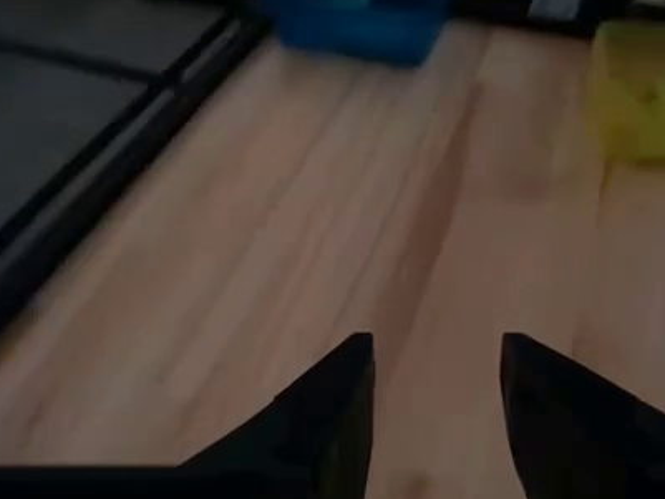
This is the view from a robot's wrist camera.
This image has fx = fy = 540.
Of the spot at x=435, y=435 and the spot at x=350, y=159, the one farther from the camera is the spot at x=350, y=159.
From the spot at x=435, y=435 to the spot at x=652, y=164 it is 32.2 centimeters.
From the look of it, the spot at x=543, y=256 is 40.4 centimeters from the camera.
The spot at x=543, y=256 and the spot at x=660, y=7 are 37.4 centimeters apart.
Comparing the spot at x=20, y=397 and the spot at x=581, y=70, the smaller distance from the camera belongs to the spot at x=20, y=397.
